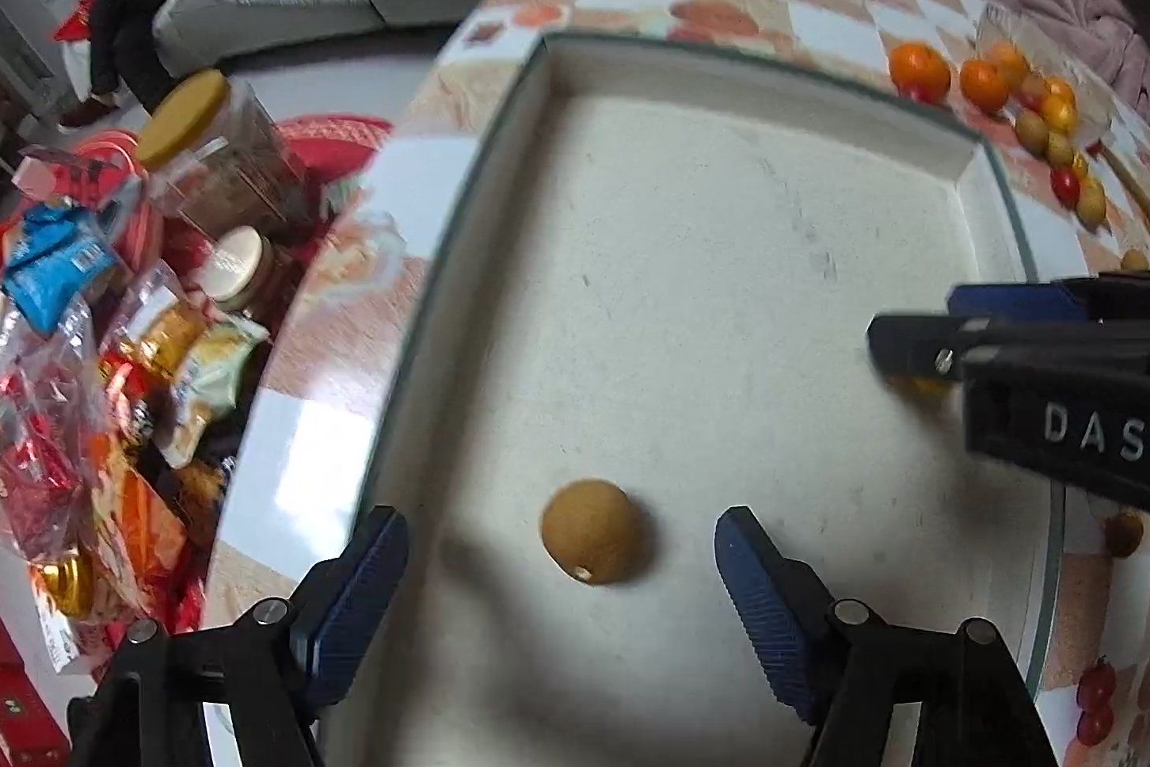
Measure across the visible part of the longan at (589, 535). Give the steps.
Physical span ≈ 2.4 cm
Edges: (559, 566), (628, 497)
Apparent span = sqrt((628 - 559)^2 + (566 - 497)^2) = 98 px
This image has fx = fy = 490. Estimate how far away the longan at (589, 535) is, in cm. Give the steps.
Distance = focal length * physical span / apparent span = 490 * 2.4 / 98 = 12.0 cm
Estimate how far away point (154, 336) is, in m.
0.31
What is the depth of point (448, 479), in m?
0.14
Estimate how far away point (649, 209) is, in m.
0.17
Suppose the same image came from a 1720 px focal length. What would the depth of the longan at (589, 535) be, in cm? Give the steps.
Distance = focal length * physical span / apparent span = 1720 * 2.4 / 98 = 42.1 cm
